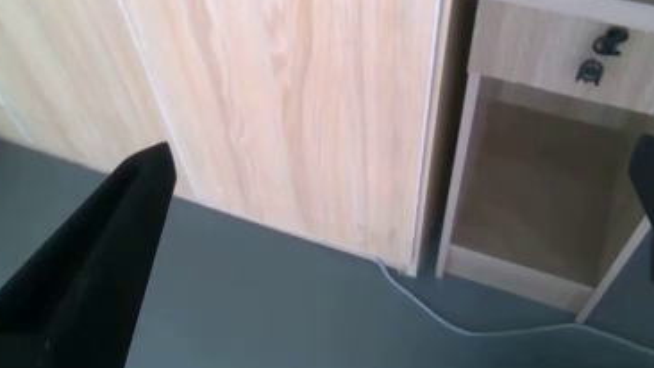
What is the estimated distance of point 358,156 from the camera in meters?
0.870

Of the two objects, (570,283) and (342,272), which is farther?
(342,272)

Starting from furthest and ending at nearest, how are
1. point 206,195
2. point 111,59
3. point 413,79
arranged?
1. point 206,195
2. point 111,59
3. point 413,79

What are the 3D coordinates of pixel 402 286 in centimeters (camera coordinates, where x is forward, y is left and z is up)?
(113.9, -14.8, -20.2)

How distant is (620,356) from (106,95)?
1.016 m

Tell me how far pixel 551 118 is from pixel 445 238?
1.319 ft

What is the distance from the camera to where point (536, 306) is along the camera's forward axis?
43.38 inches

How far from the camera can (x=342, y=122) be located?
32.55 inches

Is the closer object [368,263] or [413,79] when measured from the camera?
[413,79]

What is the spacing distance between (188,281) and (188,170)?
0.241 metres

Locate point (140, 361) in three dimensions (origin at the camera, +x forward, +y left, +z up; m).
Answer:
(1.069, 0.340, -0.324)

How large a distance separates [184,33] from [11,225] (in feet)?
2.389

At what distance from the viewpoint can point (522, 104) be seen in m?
1.231

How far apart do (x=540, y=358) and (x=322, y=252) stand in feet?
1.501

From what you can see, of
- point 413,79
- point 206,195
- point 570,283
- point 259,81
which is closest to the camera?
point 413,79

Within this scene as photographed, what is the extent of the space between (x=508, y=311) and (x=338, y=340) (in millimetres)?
327

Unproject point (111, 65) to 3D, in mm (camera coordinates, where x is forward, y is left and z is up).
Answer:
(918, 336, 185)

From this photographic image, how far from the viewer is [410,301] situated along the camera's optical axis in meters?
1.123

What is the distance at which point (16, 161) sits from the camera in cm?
136.9

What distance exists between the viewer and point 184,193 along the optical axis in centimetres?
113.8

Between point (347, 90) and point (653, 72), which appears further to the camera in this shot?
point (347, 90)

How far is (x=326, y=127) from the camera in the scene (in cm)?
84.6

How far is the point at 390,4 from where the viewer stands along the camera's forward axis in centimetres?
65.0
